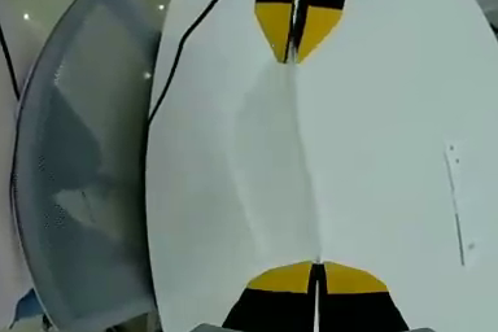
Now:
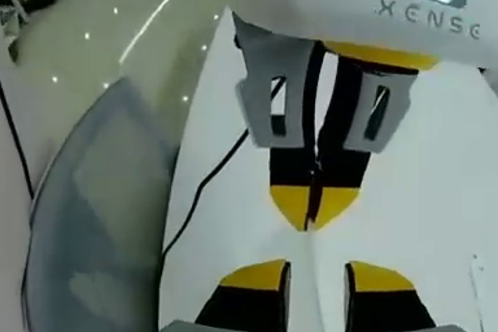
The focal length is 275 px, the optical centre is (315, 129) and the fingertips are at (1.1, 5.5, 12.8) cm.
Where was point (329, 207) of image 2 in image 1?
[313, 30]
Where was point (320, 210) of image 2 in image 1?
[304, 34]
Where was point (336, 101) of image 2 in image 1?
out of view
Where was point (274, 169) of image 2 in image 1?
out of view
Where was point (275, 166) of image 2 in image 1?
out of view
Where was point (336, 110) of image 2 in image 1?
out of view
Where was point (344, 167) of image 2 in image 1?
out of view
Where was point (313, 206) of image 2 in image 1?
[296, 28]
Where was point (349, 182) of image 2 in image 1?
[332, 3]
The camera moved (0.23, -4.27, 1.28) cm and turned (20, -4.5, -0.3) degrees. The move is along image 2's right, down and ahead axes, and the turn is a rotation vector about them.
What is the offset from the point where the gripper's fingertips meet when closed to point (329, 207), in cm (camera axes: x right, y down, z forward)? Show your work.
Same point in image 1: (313, 30)
Lens distortion: too large to triangulate
Estimated depth ~ 15.1 cm
Right of the camera = (x - centre x) * depth / focal length = (329 - 315) * 15.1 / 275 = 0.8 cm
Down from the camera = (y - centre y) * depth / focal length = (207 - 129) * 15.1 / 275 = 4.3 cm
Offset = (right, down, depth) - fingertips = (0.8, 4.3, 15.1) - (1.1, 5.5, 12.8) = (-0.3, -1.2, 2.3) cm
Would closing now pinch that exact spot? no
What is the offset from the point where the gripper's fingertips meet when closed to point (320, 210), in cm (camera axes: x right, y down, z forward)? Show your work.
Same point in image 1: (304, 34)
Lens distortion: too large to triangulate
Estimated depth ~ 15.2 cm
Right of the camera ~ 0.3 cm
Down from the camera ~ 4.7 cm
Offset = (right, down, depth) - fingertips = (0.3, 4.7, 15.2) - (1.1, 5.5, 12.8) = (-0.8, -0.8, 2.4) cm
Would closing now pinch that exact spot? no
